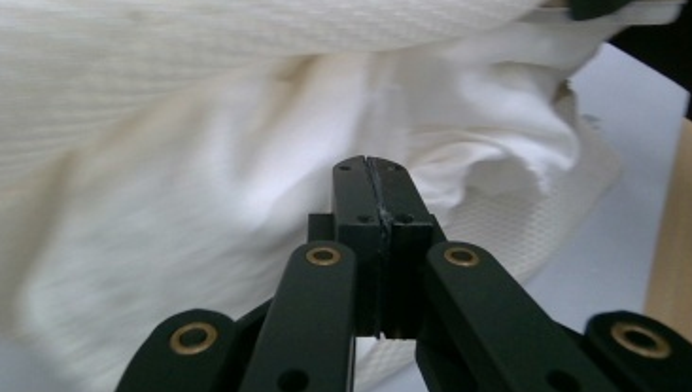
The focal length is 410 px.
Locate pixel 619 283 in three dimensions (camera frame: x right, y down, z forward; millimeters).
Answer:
(158, 50, 246)

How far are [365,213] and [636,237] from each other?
0.832ft

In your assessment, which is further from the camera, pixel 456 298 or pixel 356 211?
pixel 356 211

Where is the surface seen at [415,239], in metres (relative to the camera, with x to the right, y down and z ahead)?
(0.014, 0.009, 0.083)

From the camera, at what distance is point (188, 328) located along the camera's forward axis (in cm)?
5.9

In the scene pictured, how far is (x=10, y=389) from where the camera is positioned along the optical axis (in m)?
0.144

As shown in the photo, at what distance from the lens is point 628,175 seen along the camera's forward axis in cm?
29.1

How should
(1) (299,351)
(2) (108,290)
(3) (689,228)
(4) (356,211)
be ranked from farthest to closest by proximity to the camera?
1. (3) (689,228)
2. (2) (108,290)
3. (4) (356,211)
4. (1) (299,351)

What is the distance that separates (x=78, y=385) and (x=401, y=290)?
0.140m

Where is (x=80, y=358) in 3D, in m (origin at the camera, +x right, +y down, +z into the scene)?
(-0.101, 0.062, 0.151)

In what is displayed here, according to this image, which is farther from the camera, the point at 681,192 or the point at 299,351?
the point at 681,192

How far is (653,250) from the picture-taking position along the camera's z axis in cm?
26.5

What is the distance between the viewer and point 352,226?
0.270 ft

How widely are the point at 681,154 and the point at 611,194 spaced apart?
0.120m

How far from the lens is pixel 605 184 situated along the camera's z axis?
0.908 feet

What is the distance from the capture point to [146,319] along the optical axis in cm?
15.0

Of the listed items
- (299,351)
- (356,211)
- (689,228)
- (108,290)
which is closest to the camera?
(299,351)

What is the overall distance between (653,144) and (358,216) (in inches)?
12.77

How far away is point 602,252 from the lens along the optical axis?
0.830 feet

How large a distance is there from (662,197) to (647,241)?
45 millimetres

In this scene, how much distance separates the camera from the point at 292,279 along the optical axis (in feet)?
0.221

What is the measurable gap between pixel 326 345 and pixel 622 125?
1.122ft

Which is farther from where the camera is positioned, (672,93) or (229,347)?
(672,93)
